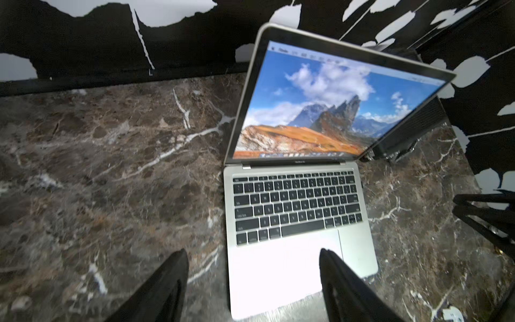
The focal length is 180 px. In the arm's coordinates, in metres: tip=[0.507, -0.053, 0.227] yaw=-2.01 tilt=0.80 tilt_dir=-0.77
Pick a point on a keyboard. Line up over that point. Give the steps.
Keyboard: pixel (285, 205)
Where the gripper would land: (210, 227)
Offset right in the image ≈ 0.132 m
Offset up in the image ≈ 0.033 m
Image right, in the arm's axes = (cos(yaw), sin(yaw)) = (cos(-2.01), sin(-2.01)) = (-0.425, -0.905)
Image up, in the arm's axes = (-sin(yaw), cos(yaw)) = (0.905, -0.425)
Move = offset right × image right + offset up × image up = 0.132 × (-0.425, -0.905) + 0.033 × (0.905, -0.425) = (-0.026, -0.133) m
Goal = tip + move = (0.507, -0.053) + (-0.026, -0.133) = (0.481, -0.186) m
Length of the move = √((-0.026)² + (-0.133)²) = 0.136 m
Already lined up (within 0.02 m)? 0.136 ≥ 0.02, so no
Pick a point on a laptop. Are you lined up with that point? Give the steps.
Laptop: pixel (330, 93)
Where the gripper would land: (210, 227)
Offset right in the image ≈ 0.121 m
Offset up in the image ≈ 0.155 m
Image right, in the arm's axes = (cos(yaw), sin(yaw)) = (cos(-2.01), sin(-2.01)) = (-0.425, -0.905)
Image up, in the arm's axes = (-sin(yaw), cos(yaw)) = (0.905, -0.425)
Move = offset right × image right + offset up × image up = 0.121 × (-0.425, -0.905) + 0.155 × (0.905, -0.425) = (0.089, -0.175) m
Goal = tip + move = (0.507, -0.053) + (0.089, -0.175) = (0.596, -0.228) m
Length of the move = √(0.089² + (-0.175)²) = 0.196 m
Lined up (within 0.02 m)? 0.196 ≥ 0.02, so no
